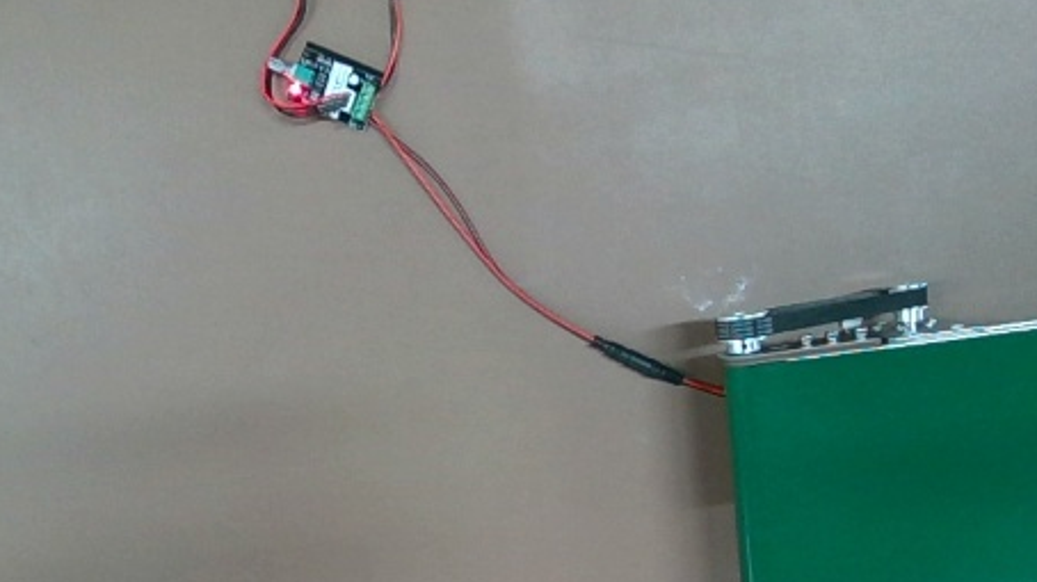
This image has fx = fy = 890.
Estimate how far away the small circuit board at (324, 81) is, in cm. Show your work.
Physical size ~ 5.1 cm
Opposite edges: (293, 68), (372, 102)
Apparent size = sqrt((372 - 293)**2 + (102 - 68)**2) = 86 px
Depth = focal length * physical size / apparent size = 890 * 5.1 / 86 = 52.8 cm
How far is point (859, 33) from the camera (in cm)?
49.7
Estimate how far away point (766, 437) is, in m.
0.482
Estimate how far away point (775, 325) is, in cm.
47.4
